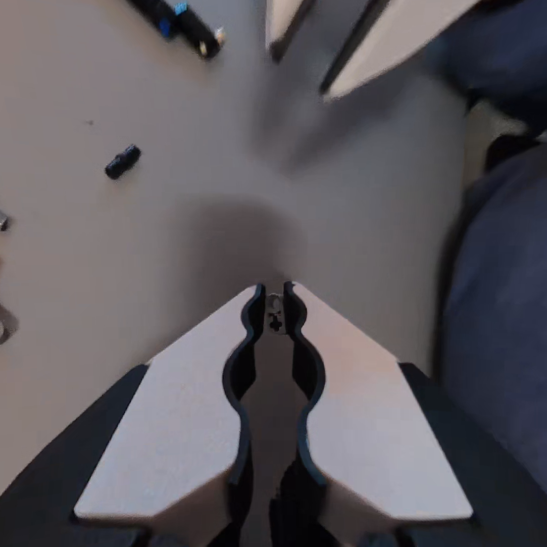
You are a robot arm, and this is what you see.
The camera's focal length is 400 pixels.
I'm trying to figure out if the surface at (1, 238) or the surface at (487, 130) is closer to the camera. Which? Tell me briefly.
I'd say the surface at (1, 238).
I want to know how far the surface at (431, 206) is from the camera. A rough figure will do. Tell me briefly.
25 centimeters or so.
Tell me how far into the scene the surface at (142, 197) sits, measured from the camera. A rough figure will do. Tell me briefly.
Maybe 17 centimeters.
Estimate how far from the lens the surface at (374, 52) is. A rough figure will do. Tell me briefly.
Around 9 centimeters.
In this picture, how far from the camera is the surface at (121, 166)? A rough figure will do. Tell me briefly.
Somewhere near 16 centimeters.
